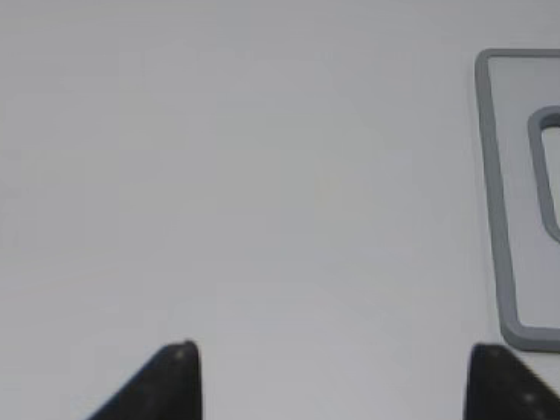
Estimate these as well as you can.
[request] Identify whichever of the spot at (x=336, y=87) and the board at pixel (x=495, y=208) lies farther from the camera.
[reply] spot at (x=336, y=87)
[request] Identify whichever of the spot at (x=463, y=174) and the spot at (x=327, y=347) lies farther from the camera.
[reply] spot at (x=463, y=174)
[request] depth from camera for the spot at (x=301, y=313)
Answer in millimetres. Leave out the unit.
[reply] 396
[request] distance from camera to the spot at (x=469, y=287), in millimetres? Leave out the unit.
[reply] 397
[request] What's the camera's distance to the spot at (x=228, y=216), in millimetres? Leave out the unit.
[reply] 442
[request] Guess how far the spot at (x=315, y=355) is from the lens. Answer in millimetres. Leave out the unit.
[reply] 380
[request] Roughly how far is the spot at (x=327, y=347) from the board at pixel (x=495, y=208) in the actual scene, in millimetres? Leave out the unit.
[reply] 128
